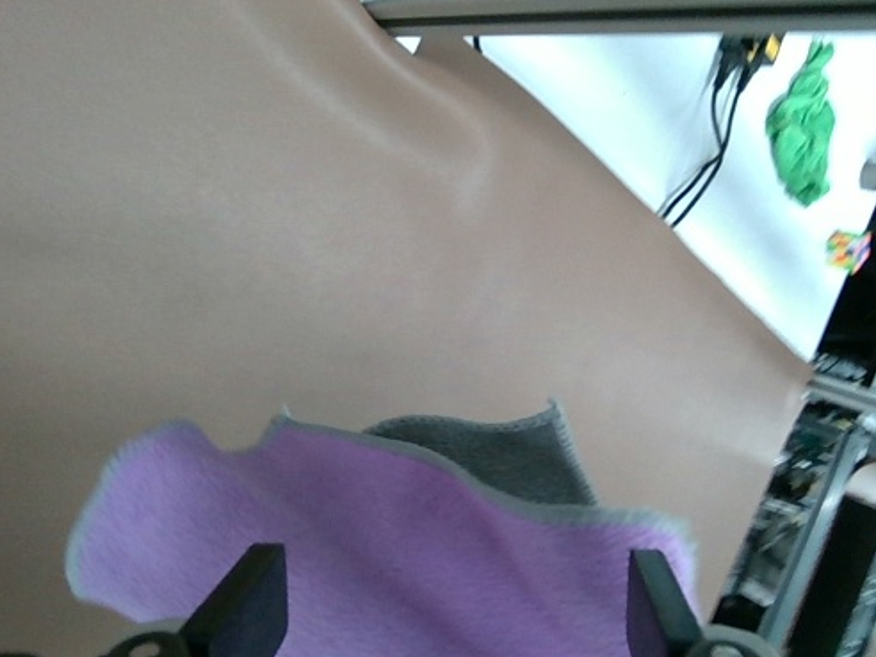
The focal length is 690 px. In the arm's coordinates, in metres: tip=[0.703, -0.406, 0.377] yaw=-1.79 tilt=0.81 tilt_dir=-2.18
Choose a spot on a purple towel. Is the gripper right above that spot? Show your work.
Purple towel: pixel (456, 604)
Where the gripper would land: (323, 495)
Gap right in the picture ≈ 0.010 m
Gap up in the picture ≈ -0.016 m
Picture right, in the arm's axes = (cos(yaw), sin(yaw)) = (cos(-1.79), sin(-1.79)) = (-0.217, -0.976)
Picture up, in the arm's axes = (-sin(yaw), cos(yaw)) = (0.976, -0.217)
Move = gap right × picture right + gap up × picture up = 0.010 × (-0.217, -0.976) + (-0.016) × (0.976, -0.217) = (-0.018, -0.006) m
Target = tip + move = (0.703, -0.406) + (-0.018, -0.006) = (0.685, -0.412) m
Distance to move = √((-0.018)² + (-0.006)²) = 0.019 m
Lined up (within 0.02 m)? 0.019 < 0.02, so yes
